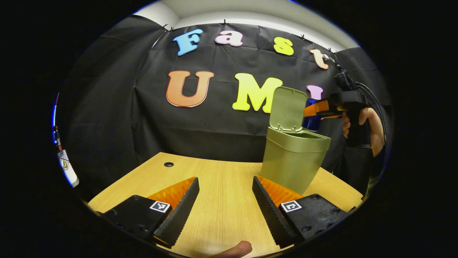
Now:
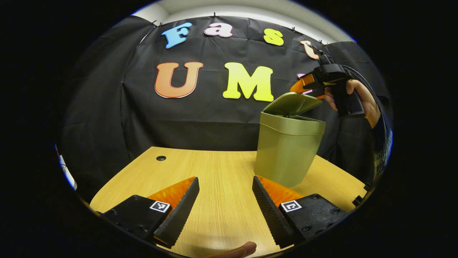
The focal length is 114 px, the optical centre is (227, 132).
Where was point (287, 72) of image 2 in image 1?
[296, 84]
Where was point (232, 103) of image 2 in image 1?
[241, 115]
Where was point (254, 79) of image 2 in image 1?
[264, 90]
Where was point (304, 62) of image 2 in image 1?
[314, 73]
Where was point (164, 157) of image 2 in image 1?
[172, 164]
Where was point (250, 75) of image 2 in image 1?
[260, 87]
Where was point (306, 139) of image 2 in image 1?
[309, 155]
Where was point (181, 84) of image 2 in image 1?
[192, 94]
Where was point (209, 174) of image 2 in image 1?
[214, 181]
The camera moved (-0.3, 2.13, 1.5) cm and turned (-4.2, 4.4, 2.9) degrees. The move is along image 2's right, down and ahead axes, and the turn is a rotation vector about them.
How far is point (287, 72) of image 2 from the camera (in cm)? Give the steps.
Same point in image 1: (296, 84)
Lens distortion: too large to triangulate
Depth by eye ≈ 70.0 cm
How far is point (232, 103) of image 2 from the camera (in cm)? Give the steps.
Same point in image 1: (241, 115)
Lens distortion: small
Without the rotation = (241, 115) rotated by (4.2, -4.4, -2.9) degrees = (231, 106)
Disparity in y = 106 − 103 = 3 px, too small to triangulate
Depth by eye ≈ 65.9 cm
